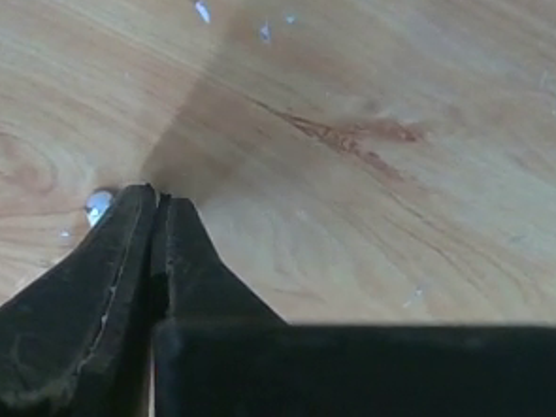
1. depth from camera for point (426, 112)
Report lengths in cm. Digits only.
14
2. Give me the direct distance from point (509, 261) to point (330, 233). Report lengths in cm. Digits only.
3
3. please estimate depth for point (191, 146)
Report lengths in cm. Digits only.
15
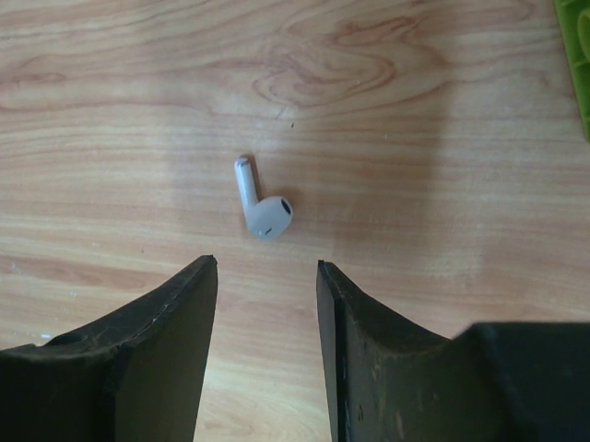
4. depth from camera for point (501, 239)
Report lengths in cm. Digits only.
14
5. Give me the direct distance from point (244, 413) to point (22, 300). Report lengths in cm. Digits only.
15
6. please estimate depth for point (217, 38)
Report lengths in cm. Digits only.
13
